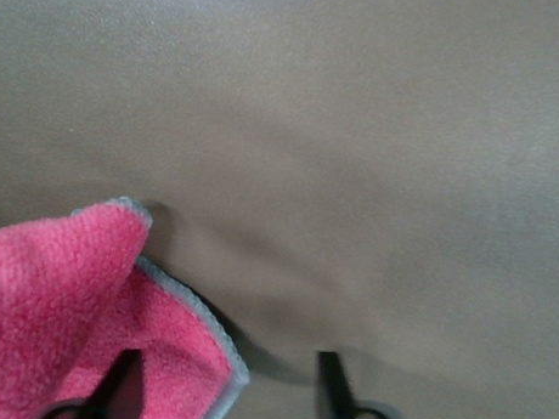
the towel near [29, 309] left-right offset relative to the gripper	5.2 centimeters left
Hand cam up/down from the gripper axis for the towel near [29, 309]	Up
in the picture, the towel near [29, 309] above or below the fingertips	Above
